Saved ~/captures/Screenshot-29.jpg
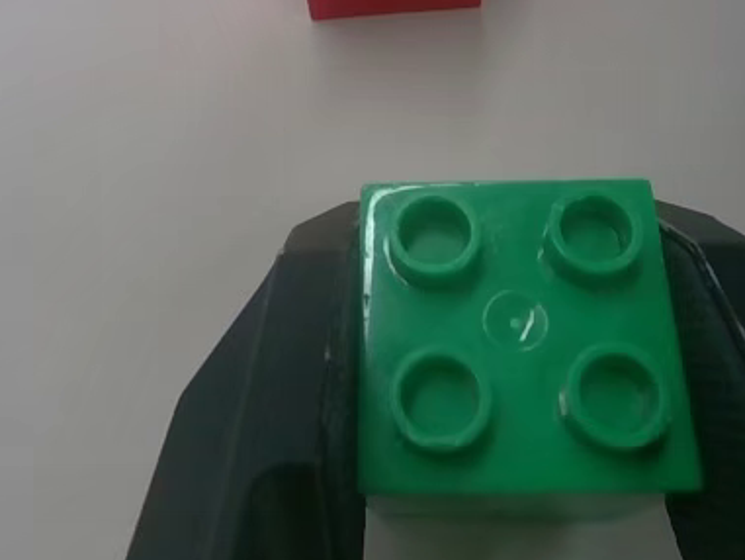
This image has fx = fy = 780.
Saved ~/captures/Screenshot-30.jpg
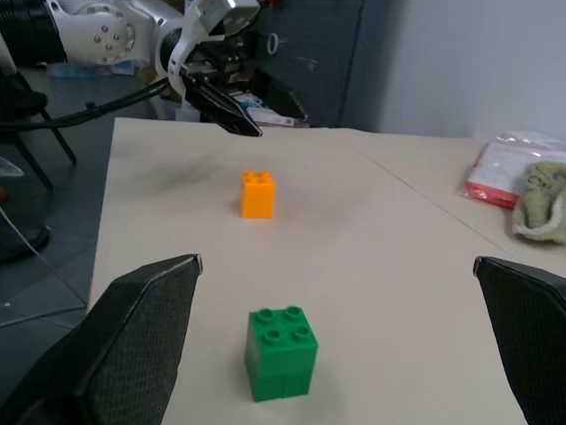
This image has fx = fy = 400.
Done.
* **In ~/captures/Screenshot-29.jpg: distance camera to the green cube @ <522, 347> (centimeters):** 7.3
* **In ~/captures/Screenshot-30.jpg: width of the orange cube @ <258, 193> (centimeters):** 3.2
